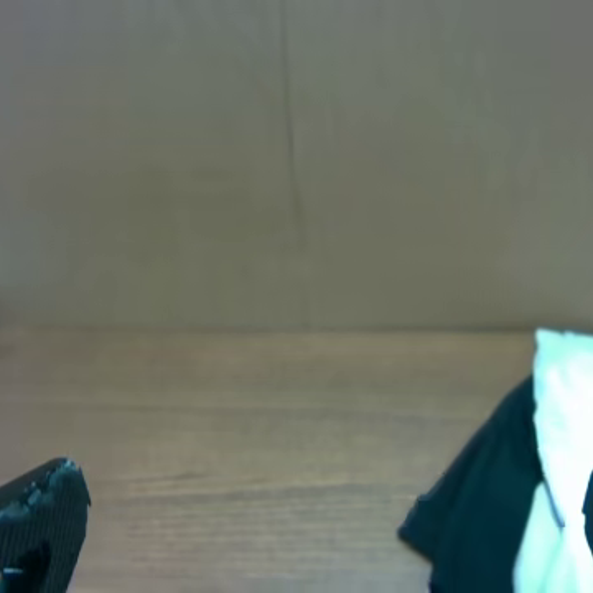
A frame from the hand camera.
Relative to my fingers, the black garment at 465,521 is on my right.
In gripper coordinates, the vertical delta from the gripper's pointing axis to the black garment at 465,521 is 0.269 m down.
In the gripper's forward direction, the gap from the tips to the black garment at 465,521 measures 0.240 m.
